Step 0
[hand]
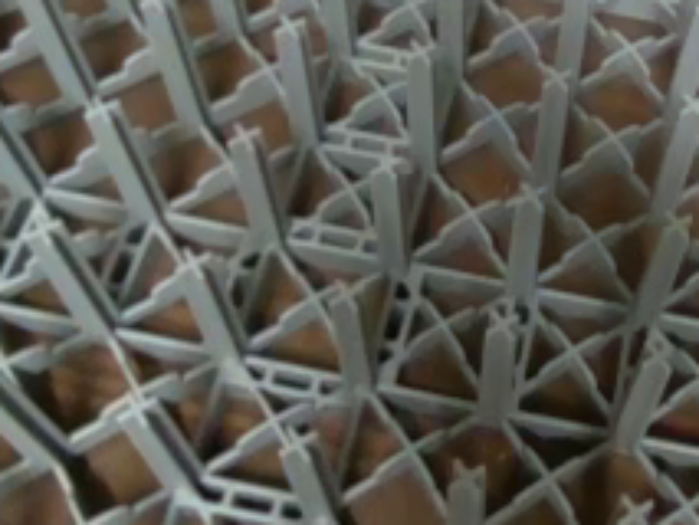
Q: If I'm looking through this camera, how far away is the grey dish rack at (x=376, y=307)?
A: 44.6 centimetres
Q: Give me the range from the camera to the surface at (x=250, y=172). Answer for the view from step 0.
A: 41.6 centimetres
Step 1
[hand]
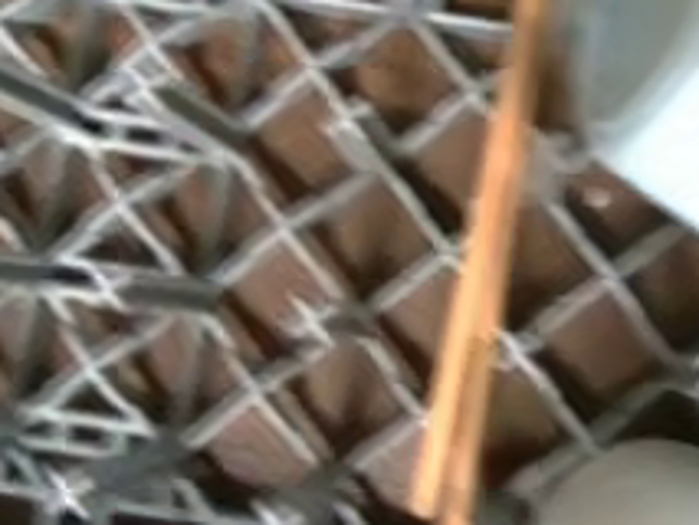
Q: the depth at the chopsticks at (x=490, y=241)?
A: 33.3 centimetres
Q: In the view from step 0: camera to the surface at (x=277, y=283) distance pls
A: 45.8 centimetres
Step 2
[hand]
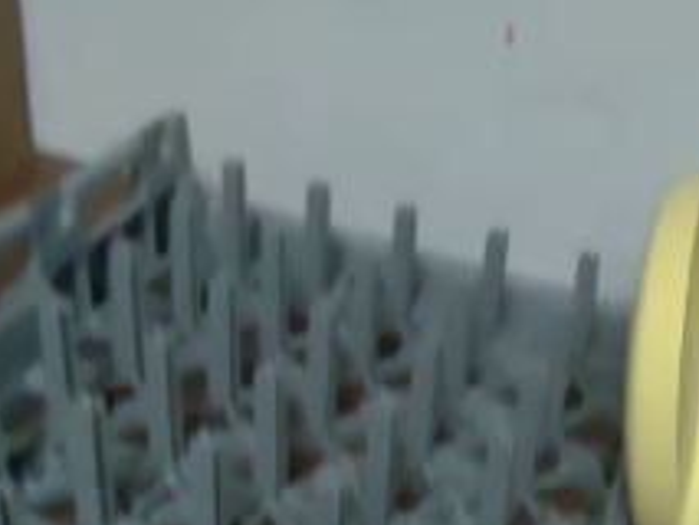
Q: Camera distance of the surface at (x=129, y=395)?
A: 58.5 centimetres
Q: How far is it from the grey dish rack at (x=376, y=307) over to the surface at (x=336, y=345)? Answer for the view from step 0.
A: 2.3 centimetres
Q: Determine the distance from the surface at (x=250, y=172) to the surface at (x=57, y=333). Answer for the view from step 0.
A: 10.9 centimetres
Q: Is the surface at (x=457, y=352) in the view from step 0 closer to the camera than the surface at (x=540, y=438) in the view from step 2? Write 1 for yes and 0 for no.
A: 1
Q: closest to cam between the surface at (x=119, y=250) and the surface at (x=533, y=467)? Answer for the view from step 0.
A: The surface at (x=533, y=467)
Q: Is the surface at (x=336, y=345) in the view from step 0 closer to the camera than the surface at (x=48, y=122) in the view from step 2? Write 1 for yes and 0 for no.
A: 1
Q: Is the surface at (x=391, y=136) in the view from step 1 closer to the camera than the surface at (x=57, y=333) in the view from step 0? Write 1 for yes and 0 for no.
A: 1
